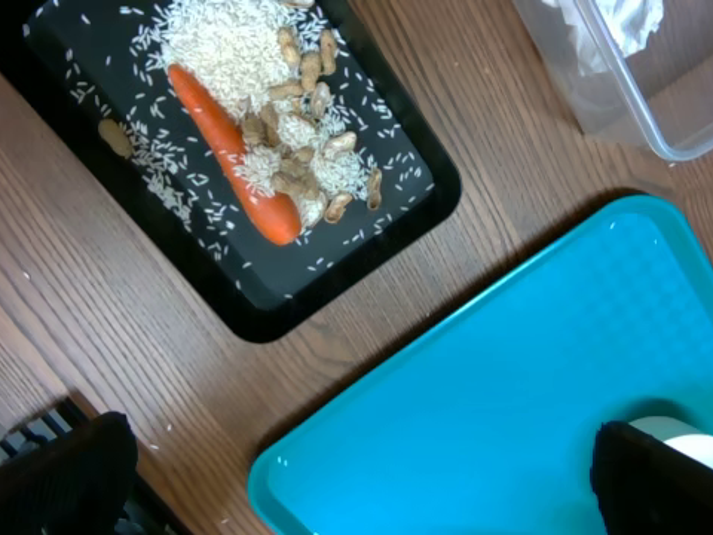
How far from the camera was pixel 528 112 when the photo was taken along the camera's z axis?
0.345 meters

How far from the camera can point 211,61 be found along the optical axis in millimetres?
312

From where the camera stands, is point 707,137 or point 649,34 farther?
point 649,34

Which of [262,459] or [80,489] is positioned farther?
[262,459]

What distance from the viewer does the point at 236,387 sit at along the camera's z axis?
388 mm

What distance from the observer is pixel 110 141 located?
32.4 centimetres

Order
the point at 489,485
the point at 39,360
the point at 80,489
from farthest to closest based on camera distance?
the point at 489,485, the point at 39,360, the point at 80,489

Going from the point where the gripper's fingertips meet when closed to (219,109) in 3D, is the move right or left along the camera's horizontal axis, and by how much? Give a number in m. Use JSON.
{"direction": "left", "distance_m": 0.090}

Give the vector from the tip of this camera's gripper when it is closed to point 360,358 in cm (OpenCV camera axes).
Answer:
(0.2, 3.9, 29.4)

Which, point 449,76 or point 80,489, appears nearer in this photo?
point 80,489

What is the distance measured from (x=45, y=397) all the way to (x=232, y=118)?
265mm

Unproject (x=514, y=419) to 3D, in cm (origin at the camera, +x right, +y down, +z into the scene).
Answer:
(13.6, 13.1, 41.0)

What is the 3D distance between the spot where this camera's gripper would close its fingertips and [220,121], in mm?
270

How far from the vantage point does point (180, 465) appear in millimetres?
404

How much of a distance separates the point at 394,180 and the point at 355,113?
5.4 cm

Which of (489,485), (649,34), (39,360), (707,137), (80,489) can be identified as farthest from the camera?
(489,485)

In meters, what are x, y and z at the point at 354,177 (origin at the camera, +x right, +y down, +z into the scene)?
(-0.001, -0.064, 0.345)

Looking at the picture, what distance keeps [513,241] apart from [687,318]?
6.65 inches

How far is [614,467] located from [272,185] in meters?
0.267

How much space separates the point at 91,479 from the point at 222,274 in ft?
0.931

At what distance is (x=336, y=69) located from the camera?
32.7 cm

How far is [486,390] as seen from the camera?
0.401 metres

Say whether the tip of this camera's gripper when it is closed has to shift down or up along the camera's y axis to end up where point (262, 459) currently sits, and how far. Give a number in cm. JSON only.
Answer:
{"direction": "down", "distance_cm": 12.4}

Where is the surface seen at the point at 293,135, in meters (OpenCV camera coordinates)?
(-0.043, -0.089, 0.329)

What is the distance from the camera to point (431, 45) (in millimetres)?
329

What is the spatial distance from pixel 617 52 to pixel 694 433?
0.302 m

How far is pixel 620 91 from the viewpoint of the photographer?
0.829 feet
